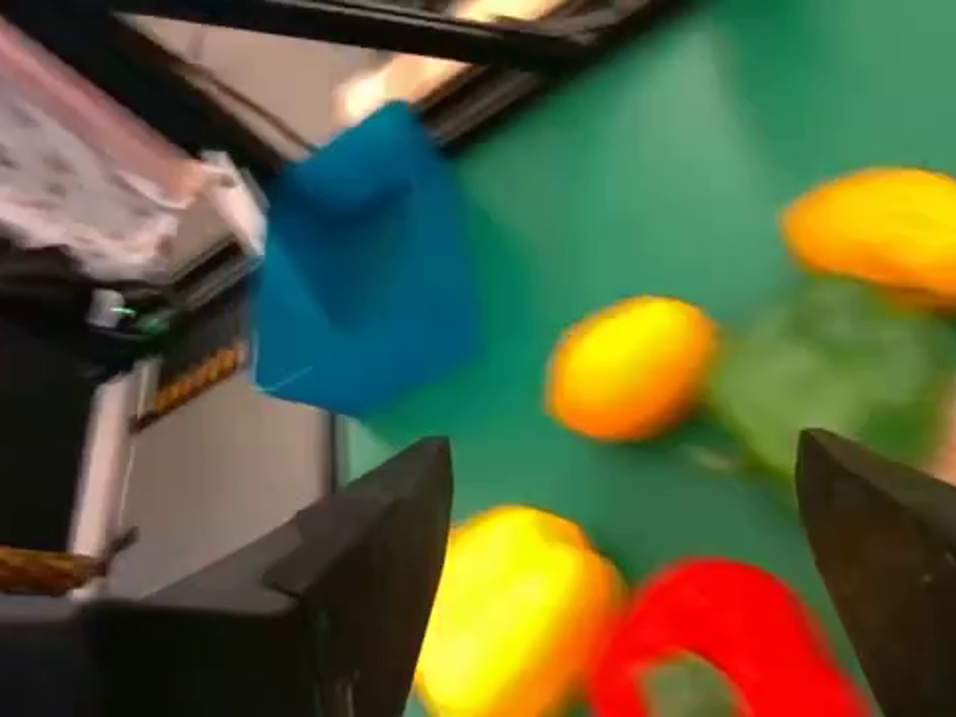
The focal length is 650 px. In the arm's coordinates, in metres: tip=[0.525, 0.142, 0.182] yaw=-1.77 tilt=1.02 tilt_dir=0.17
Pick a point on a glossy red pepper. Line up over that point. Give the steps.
Glossy red pepper: at (717, 614)
Where the gripper would land: (777, 595)
Error right in the image ≈ -0.015 m
Error up in the image ≈ -0.006 m
Image right, in the arm's axes = (cos(yaw), sin(yaw)) = (cos(-1.77), sin(-1.77)) = (-0.198, -0.980)
Image up, in the arm's axes = (-sin(yaw), cos(yaw)) = (0.980, -0.198)
Move = error right * image right + error up * image up = -0.015 * (-0.198, -0.980) + (-0.006) * (0.980, -0.198) = (-0.003, 0.016) m
Target = tip + move = (0.525, 0.142) + (-0.003, 0.016) = (0.522, 0.158) m
Length of the move = sqrt((-0.003)^2 + 0.016^2) = 0.016 m
Lined up before the move (within 0.02 m)? 0.016 < 0.02, so yes
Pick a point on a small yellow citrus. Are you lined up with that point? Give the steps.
Small yellow citrus: at (634, 355)
Where the gripper would land: (777, 595)
Error right in the image ≈ -0.043 m
Error up in the image ≈ 0.102 m
Image right, in the arm's axes = (cos(yaw), sin(yaw)) = (cos(-1.77), sin(-1.77)) = (-0.198, -0.980)
Image up, in the arm's axes = (-sin(yaw), cos(yaw)) = (0.980, -0.198)
Move = error right * image right + error up * image up = -0.043 * (-0.198, -0.980) + 0.102 * (0.980, -0.198) = (0.108, 0.022) m
Target = tip + move = (0.525, 0.142) + (0.108, 0.022) = (0.633, 0.164) m
Length of the move = sqrt(0.108^2 + 0.022^2) = 0.110 m
Lined up (within 0.02 m)? 0.110 >= 0.02, so no
